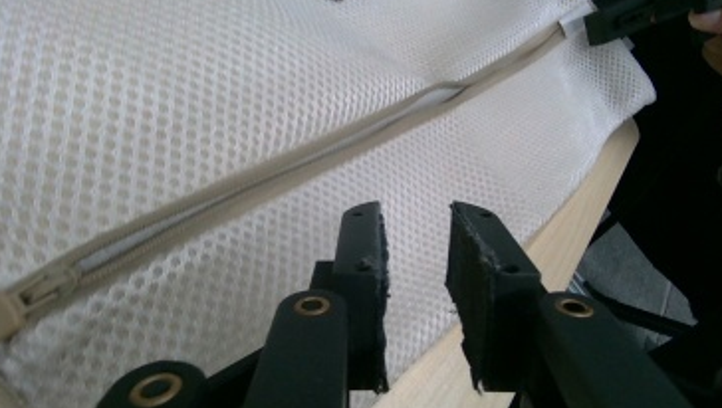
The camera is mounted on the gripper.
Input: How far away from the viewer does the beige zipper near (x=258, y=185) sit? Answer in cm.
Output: Estimated at 15.3 centimetres.
